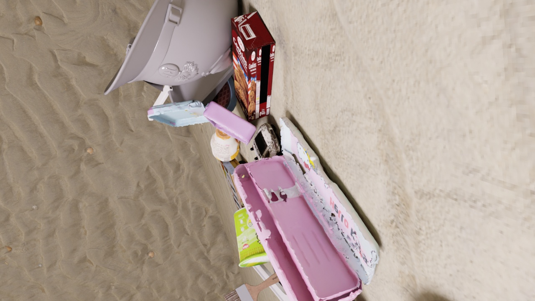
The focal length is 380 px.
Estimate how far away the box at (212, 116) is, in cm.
59.3
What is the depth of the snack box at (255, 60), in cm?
48.0
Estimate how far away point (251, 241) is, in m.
0.746
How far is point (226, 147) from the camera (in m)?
0.799
